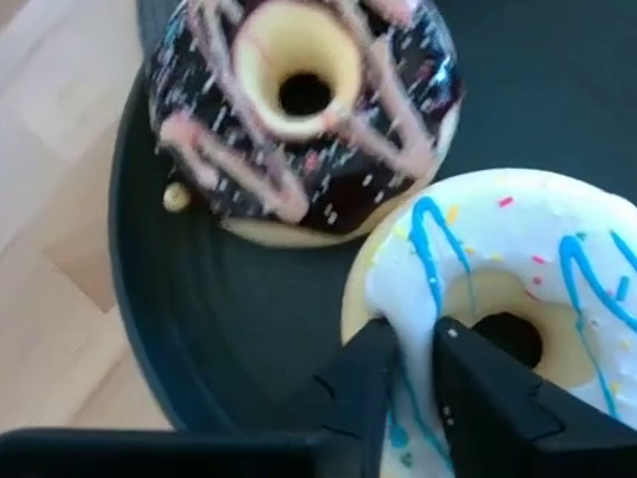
the white donut @ (548, 329) L-R distance from jaws - Right by 33mm
the white donut @ (548, 329) depth from viewpoint - 107mm
in-hand camera vertical offset from the gripper axis to the white donut @ (548, 329) - Up by 4mm
